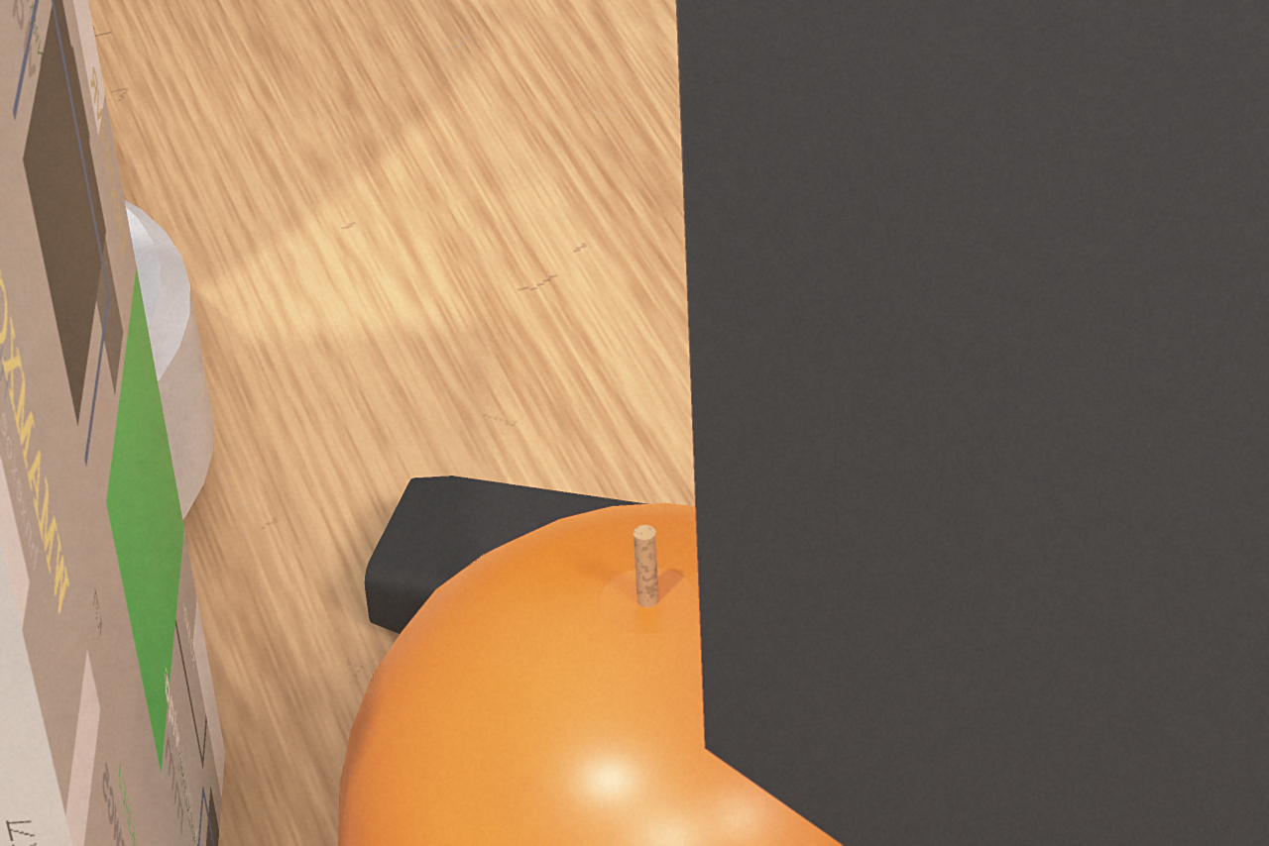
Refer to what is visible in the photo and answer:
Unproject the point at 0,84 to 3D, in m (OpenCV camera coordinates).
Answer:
(-0.061, -0.033, 0.284)

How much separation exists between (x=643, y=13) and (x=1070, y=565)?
0.363m

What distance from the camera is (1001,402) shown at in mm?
219

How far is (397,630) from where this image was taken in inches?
17.08

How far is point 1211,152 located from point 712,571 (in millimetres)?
82

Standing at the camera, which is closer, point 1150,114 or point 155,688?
point 1150,114

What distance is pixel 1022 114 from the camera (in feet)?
0.665

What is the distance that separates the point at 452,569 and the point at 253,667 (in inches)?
1.31

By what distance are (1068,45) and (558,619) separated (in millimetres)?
151

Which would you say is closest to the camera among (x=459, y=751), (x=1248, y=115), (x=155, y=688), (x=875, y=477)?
(x=1248, y=115)

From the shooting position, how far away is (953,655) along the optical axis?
0.784ft

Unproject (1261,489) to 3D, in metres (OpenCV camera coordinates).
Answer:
(0.043, 0.005, 0.203)

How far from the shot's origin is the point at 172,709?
14.54 inches

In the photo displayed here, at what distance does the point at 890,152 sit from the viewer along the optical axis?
0.705 feet

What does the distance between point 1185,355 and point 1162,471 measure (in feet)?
0.036

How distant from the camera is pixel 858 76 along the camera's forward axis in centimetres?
21.4

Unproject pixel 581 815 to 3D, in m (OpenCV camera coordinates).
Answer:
(-0.006, 0.043, 0.320)

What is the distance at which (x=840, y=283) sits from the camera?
0.745 ft

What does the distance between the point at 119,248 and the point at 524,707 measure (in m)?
0.076

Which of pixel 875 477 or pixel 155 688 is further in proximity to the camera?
pixel 155 688

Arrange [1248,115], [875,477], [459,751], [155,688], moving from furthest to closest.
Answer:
1. [155,688]
2. [459,751]
3. [875,477]
4. [1248,115]

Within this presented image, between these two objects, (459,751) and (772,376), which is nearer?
(772,376)

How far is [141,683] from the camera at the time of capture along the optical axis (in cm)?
34.6
